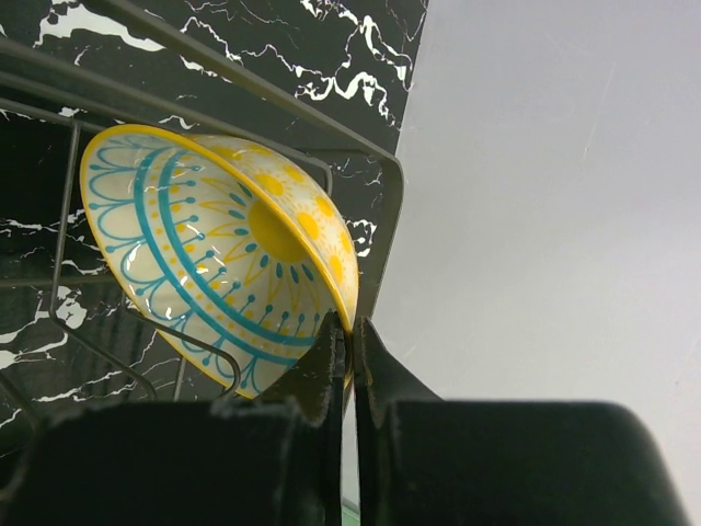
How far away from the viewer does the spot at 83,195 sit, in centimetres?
About 15.3 cm from the camera.
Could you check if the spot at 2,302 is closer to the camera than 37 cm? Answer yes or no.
yes
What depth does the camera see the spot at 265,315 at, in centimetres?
Around 18.5 cm.
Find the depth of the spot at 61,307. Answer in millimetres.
I'd say 194 mm.
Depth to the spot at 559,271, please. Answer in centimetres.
About 38.3 cm.
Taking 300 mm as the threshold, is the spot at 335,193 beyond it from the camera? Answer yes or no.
yes
